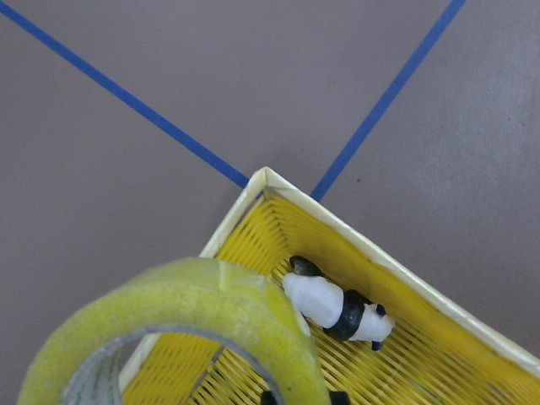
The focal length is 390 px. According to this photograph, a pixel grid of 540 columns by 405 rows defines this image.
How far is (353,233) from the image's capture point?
0.820 feet

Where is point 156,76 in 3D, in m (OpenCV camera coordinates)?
(-0.106, -0.117, 0.365)

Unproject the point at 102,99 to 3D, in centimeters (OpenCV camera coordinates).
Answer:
(-15.9, -9.7, 36.8)

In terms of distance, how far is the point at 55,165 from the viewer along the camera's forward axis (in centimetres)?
36.3

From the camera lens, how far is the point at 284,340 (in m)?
0.10

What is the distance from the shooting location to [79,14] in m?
0.39

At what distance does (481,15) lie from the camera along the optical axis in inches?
13.10

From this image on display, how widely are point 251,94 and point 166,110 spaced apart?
0.08 metres

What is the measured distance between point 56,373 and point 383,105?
11.95 inches

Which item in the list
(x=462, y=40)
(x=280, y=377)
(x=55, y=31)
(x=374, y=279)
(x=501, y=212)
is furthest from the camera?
(x=55, y=31)

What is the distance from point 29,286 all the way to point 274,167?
243mm

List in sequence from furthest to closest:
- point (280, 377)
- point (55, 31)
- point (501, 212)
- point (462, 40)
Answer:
point (55, 31) → point (462, 40) → point (501, 212) → point (280, 377)

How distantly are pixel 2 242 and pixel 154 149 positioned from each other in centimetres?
16.6

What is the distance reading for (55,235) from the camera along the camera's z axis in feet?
1.15

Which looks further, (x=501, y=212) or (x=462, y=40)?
(x=462, y=40)

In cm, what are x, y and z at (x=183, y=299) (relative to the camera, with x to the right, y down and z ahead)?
(-2.2, 2.5, 10.1)

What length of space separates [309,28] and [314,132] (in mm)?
99

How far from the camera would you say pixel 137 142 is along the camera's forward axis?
1.167ft

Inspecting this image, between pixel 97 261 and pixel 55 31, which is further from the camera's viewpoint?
pixel 55 31

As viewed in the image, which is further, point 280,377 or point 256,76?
point 256,76

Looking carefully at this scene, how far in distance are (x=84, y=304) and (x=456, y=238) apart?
314 millimetres

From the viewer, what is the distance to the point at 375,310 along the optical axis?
0.878 ft

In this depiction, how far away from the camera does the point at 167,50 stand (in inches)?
14.47
